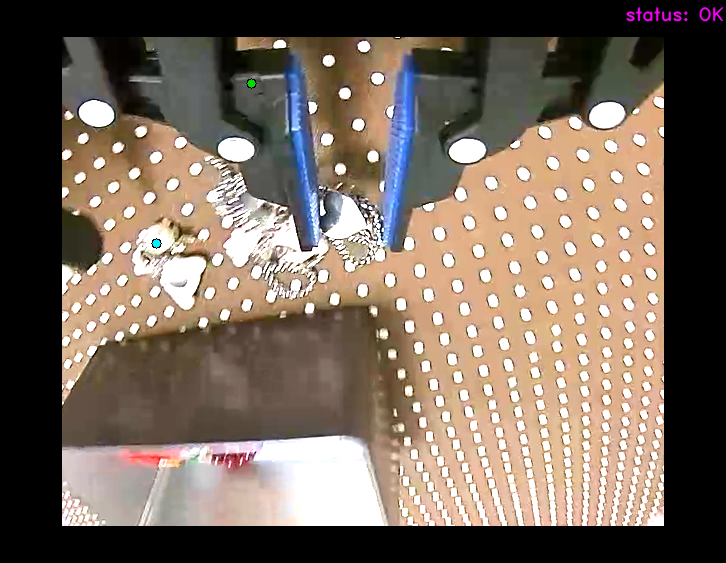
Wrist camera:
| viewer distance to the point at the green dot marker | 0.07 m |
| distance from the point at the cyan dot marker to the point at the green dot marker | 0.11 m |
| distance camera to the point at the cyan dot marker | 0.16 m |
